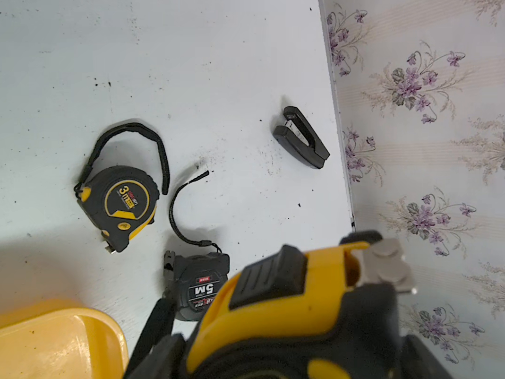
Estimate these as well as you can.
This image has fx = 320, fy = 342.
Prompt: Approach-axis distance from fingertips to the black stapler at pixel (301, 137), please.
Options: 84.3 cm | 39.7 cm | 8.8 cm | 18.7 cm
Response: 39.7 cm

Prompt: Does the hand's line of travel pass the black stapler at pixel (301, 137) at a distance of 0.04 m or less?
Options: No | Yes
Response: No

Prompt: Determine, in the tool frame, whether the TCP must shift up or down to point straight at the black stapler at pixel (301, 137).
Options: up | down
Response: down

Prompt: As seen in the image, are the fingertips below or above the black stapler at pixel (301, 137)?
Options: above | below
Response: below

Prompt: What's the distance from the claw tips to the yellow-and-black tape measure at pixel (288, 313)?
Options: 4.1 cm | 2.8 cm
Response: 2.8 cm

